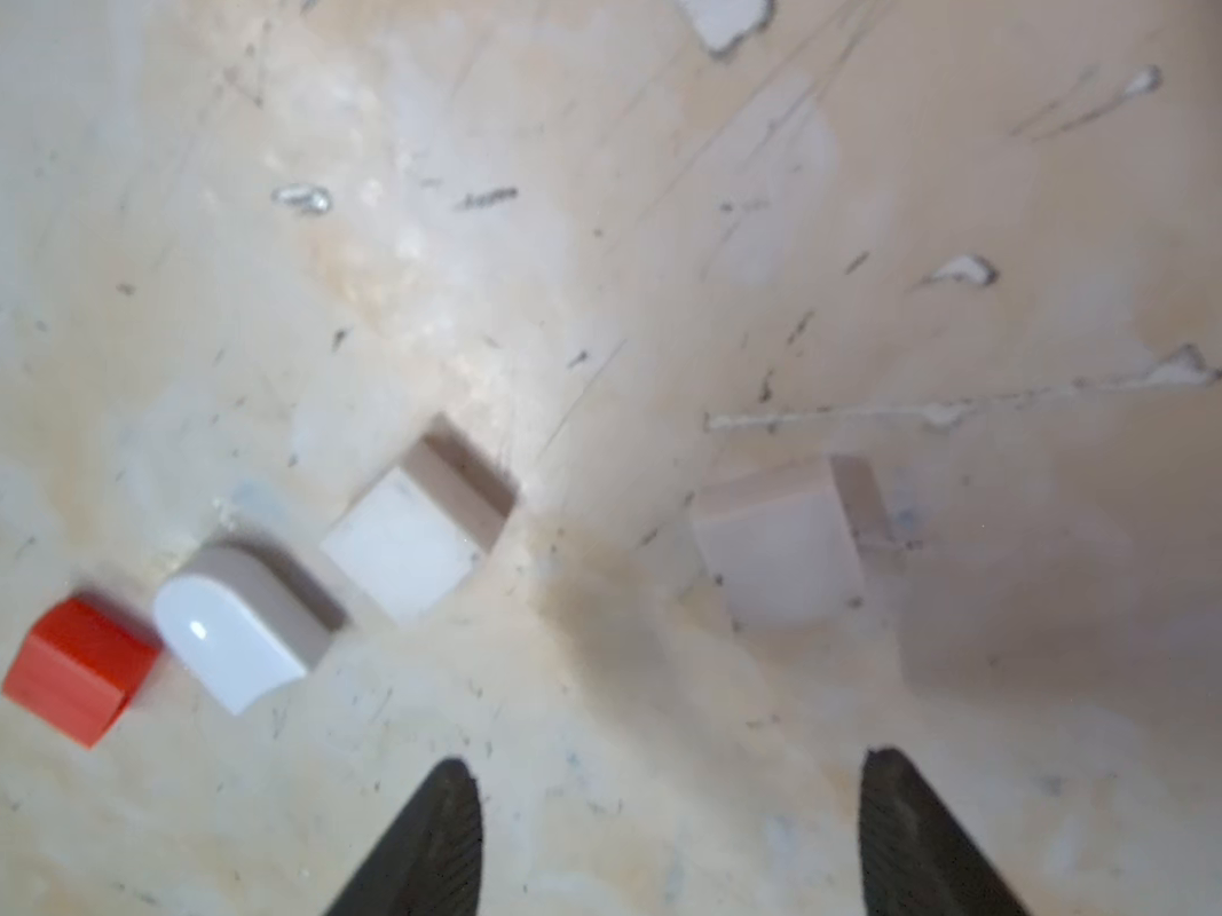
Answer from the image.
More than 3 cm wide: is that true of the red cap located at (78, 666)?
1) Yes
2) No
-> 2
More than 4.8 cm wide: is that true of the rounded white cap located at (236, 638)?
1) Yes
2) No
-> 2
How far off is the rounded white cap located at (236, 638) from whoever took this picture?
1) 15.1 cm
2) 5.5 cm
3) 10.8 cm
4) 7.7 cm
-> 3
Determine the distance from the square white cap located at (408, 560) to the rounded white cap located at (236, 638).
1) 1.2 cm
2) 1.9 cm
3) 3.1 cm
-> 3
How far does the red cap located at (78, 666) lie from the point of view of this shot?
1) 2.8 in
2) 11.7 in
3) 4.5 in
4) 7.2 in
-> 3
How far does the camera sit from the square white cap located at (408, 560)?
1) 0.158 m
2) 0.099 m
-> 2
